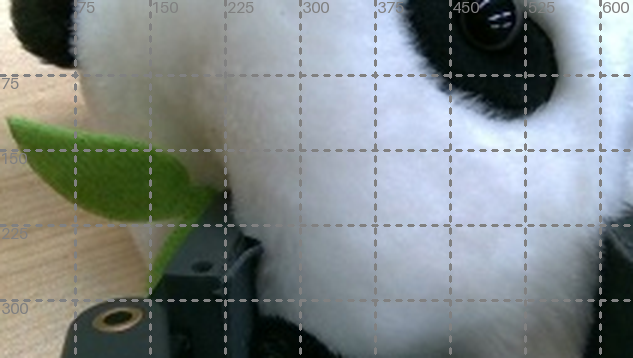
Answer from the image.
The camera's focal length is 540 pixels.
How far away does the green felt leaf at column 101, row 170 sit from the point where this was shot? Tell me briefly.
Depth: 9.7 centimetres.
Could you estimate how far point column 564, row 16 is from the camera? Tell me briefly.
Roughly 8.5 centimetres from the viewpoint.
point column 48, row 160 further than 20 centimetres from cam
no
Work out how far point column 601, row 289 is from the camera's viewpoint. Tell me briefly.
7.9 centimetres or so.
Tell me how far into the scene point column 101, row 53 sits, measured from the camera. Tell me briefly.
Roughly 11.4 centimetres from the viewpoint.
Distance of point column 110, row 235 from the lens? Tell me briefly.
14.1 centimetres from the camera.
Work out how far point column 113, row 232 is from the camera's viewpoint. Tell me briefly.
14.2 centimetres.
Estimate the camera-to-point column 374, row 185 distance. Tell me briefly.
Point column 374, row 185 sits about 8.3 centimetres away.
